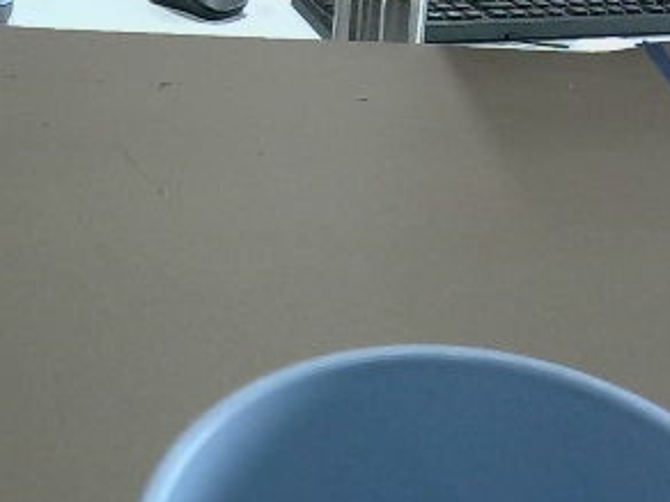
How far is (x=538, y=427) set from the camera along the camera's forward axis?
0.511 feet

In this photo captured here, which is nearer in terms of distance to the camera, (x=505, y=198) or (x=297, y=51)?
(x=505, y=198)

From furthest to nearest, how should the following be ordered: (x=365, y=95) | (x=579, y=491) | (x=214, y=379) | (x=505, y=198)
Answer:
(x=365, y=95)
(x=505, y=198)
(x=214, y=379)
(x=579, y=491)

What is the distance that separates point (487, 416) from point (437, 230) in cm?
26.3

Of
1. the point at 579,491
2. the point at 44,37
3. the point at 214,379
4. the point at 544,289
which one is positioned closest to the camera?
the point at 579,491

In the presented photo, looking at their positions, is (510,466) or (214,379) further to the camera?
(214,379)

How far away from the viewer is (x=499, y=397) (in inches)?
6.13

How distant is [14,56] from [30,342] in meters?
0.268

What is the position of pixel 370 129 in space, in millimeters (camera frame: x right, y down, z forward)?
(17, -58, 501)

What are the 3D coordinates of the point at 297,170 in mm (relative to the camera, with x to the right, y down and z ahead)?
(-16, -35, 455)

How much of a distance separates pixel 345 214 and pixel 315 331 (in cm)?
8.6

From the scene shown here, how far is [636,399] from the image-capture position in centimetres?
14.9

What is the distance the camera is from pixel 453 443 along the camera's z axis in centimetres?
16.1

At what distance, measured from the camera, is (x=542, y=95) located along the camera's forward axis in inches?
21.89

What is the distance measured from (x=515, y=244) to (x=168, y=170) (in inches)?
5.81

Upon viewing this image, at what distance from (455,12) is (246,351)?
683mm

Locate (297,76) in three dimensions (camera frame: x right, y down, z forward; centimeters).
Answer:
(-2.0, -9.2, 55.6)

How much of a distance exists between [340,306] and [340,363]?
209 millimetres

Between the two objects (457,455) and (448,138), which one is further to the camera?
(448,138)

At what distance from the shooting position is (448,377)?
0.511 ft

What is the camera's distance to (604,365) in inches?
13.52

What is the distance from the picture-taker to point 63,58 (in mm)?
556

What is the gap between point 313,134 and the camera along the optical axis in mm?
491
